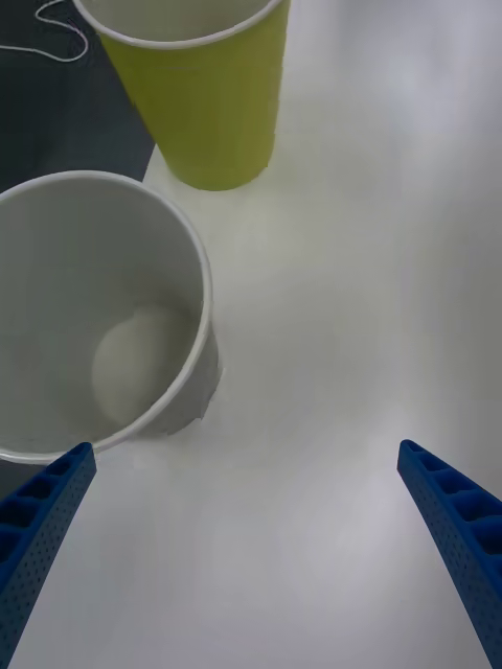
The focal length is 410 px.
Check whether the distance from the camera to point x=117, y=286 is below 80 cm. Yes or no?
Yes
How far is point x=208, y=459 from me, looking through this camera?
46.3 cm
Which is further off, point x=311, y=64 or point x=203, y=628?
Point x=311, y=64
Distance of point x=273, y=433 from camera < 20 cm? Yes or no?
No
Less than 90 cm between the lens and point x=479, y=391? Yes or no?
Yes
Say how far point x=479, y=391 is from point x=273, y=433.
23.9 cm
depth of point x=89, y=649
41.7 cm
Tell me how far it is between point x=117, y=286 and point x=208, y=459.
21.9 cm
